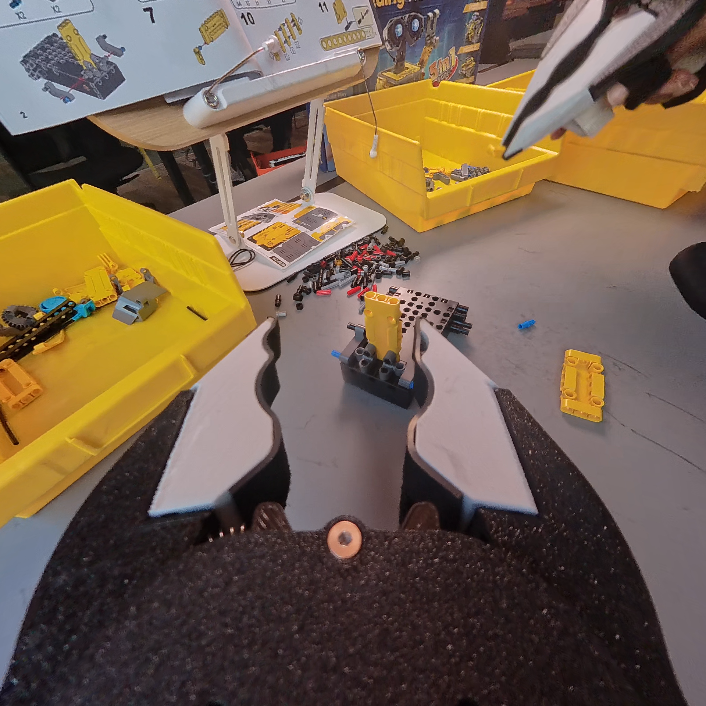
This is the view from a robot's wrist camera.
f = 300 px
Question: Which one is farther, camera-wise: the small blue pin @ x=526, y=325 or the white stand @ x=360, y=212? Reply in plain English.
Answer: Out of the small blue pin @ x=526, y=325 and the white stand @ x=360, y=212, the one further from the camera is the white stand.

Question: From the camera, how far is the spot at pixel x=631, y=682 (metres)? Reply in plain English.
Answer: Looking through the camera, the spot at pixel x=631, y=682 is about 0.041 m away.

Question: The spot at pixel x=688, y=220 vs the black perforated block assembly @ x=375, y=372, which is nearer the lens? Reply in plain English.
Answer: Between the spot at pixel x=688, y=220 and the black perforated block assembly @ x=375, y=372, the one more in the foreground is the black perforated block assembly @ x=375, y=372.

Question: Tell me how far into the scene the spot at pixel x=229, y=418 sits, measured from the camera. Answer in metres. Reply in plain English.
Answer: The spot at pixel x=229, y=418 appears at a camera distance of 0.081 m.

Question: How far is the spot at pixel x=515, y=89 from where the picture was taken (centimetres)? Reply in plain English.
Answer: The camera is separated from the spot at pixel x=515, y=89 by 46.0 cm.

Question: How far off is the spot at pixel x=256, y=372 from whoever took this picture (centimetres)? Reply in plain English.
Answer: The estimated depth of the spot at pixel x=256, y=372 from the camera is 9.9 cm.

